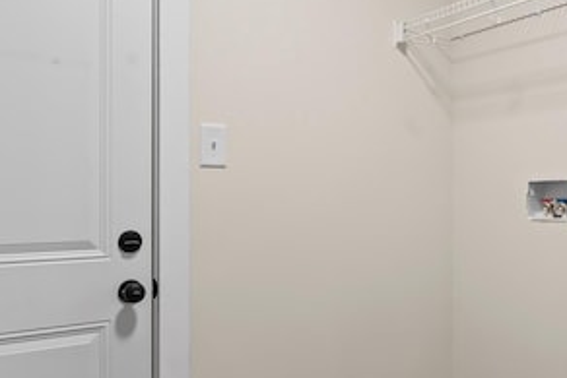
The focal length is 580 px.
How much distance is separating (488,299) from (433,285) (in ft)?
0.71

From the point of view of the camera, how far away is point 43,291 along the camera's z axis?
1.52 metres

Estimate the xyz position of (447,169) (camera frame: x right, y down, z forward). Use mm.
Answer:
(648, -76, 2222)

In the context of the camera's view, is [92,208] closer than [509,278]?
Yes

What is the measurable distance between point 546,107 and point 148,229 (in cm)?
130

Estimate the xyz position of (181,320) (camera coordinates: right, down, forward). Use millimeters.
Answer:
(-269, 366, 1657)

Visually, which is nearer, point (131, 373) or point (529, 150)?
point (131, 373)

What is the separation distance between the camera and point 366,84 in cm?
204

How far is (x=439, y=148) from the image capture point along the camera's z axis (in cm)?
220

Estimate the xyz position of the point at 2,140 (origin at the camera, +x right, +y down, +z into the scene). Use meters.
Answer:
(-0.64, -0.11, 1.49)

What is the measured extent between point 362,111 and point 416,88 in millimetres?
277

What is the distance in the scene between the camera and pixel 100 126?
5.23 ft

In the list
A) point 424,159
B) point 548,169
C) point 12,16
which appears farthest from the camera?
point 424,159

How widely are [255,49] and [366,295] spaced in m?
0.89

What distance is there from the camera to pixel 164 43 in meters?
1.66

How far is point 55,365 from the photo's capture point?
5.04ft

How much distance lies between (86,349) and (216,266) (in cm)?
39

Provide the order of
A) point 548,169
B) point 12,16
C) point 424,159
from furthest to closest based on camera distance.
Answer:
point 424,159, point 548,169, point 12,16

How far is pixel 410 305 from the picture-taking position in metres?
2.11

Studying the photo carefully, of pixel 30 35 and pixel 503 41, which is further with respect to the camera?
pixel 503 41

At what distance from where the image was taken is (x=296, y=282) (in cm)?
186

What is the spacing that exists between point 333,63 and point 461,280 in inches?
37.8

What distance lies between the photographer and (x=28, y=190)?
4.99 feet
